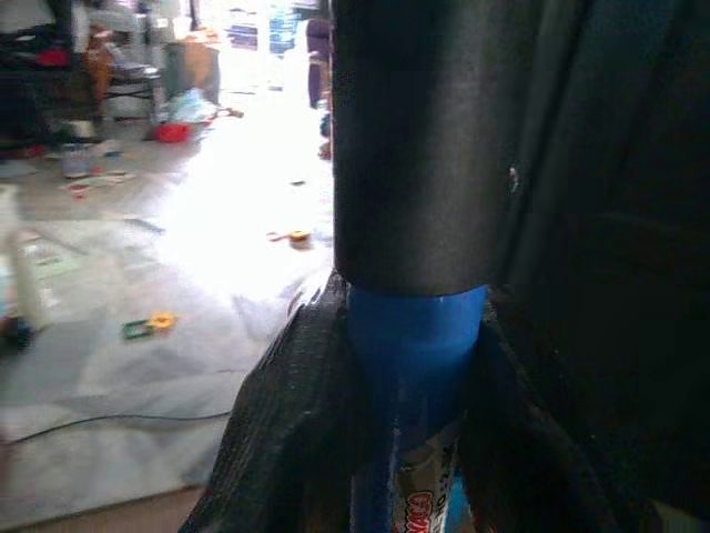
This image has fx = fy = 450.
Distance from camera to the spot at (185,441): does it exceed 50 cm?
yes
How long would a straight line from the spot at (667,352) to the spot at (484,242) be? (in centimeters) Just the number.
97.2
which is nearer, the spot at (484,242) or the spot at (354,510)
spot at (484,242)
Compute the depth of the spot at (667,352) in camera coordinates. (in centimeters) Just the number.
83.6
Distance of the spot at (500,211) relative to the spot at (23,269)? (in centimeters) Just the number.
139.8
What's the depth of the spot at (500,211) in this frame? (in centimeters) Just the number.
6.3
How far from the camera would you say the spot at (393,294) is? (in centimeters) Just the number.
6.2
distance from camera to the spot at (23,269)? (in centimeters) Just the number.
115.4
